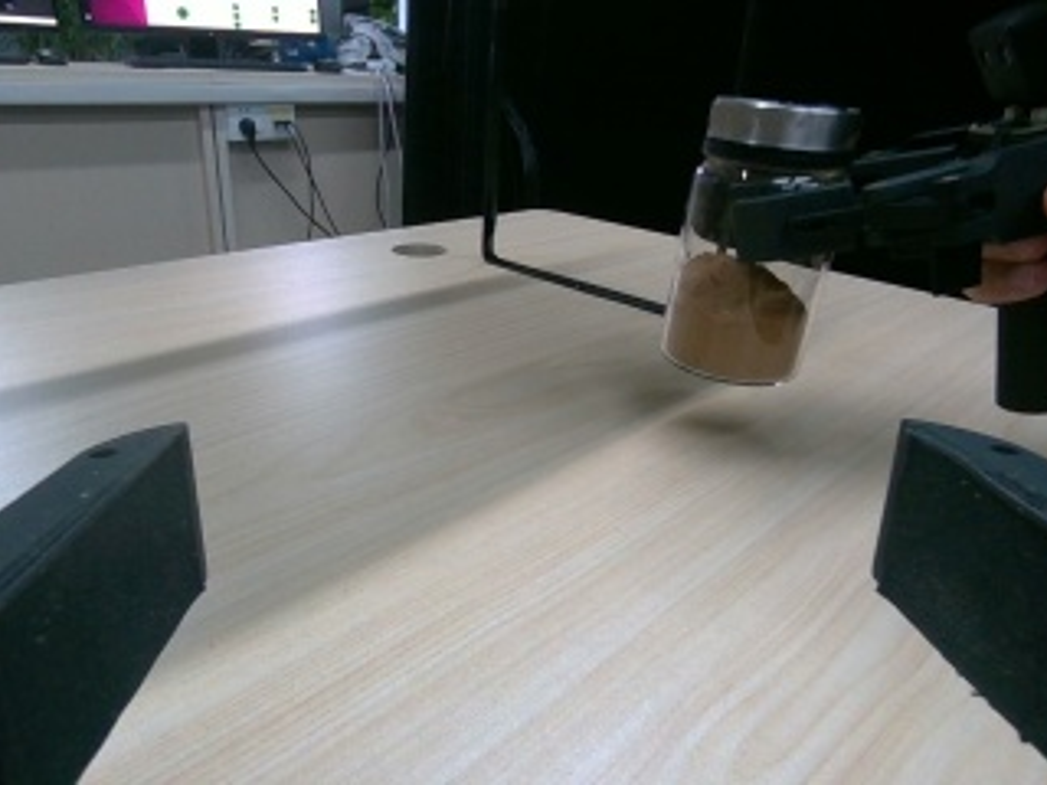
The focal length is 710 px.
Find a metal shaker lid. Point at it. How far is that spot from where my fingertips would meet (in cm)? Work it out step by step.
Where the fingertips would meet: pixel (541, 439), depth ≈ 11.4 cm
Metal shaker lid: pixel (747, 122), depth ≈ 25.9 cm
Forward = object depth - fingertip depth = 25.9 - 11.4 = 14.5 cm
Right of the fingertips ≈ 8.8 cm
Down from the fingertips ≈ -10.7 cm
Total distance = √(forward² + right² + down²) = √(14.5² + 8.8² + (-10.7)²) = 20.1 cm
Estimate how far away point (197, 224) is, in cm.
167.5
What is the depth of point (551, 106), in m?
1.482
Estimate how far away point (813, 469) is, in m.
0.301
